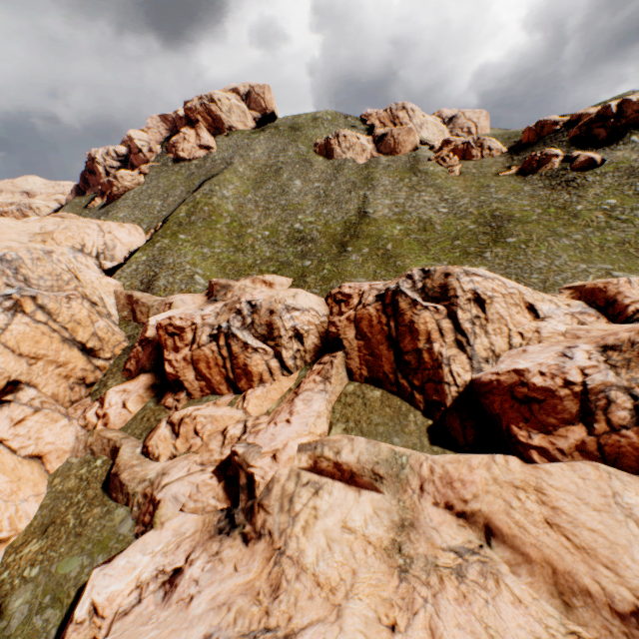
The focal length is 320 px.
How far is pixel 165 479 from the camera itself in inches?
886

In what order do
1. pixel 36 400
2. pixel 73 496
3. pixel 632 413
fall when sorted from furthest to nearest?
pixel 36 400 → pixel 73 496 → pixel 632 413

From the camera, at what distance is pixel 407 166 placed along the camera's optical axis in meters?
65.8

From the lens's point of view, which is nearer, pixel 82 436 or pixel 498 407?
pixel 498 407

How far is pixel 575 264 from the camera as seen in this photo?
3328 cm

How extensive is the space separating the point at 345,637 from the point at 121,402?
28.5 metres

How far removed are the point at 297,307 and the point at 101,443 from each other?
2102 cm

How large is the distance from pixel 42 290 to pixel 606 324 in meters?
51.8

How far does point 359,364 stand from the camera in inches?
1089

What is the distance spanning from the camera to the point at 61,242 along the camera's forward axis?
4562 cm

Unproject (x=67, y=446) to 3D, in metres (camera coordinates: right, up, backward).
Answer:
(-22.30, -11.26, -28.27)

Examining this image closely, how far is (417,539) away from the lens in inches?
617

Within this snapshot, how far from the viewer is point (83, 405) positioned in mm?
32750

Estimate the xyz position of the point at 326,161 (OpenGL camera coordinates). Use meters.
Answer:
(1.79, 37.77, -76.25)

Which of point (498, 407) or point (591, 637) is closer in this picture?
point (591, 637)

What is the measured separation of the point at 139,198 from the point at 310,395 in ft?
255

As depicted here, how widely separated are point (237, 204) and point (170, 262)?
21027 millimetres

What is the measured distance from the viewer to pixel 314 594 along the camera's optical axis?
43.7 ft

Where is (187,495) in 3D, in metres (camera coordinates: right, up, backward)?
(-8.75, -11.65, -21.12)

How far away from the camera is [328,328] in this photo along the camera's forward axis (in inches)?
1211

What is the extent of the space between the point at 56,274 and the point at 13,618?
2947 centimetres

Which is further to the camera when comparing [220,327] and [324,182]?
[324,182]

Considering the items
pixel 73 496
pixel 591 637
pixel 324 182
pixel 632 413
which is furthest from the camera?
pixel 324 182
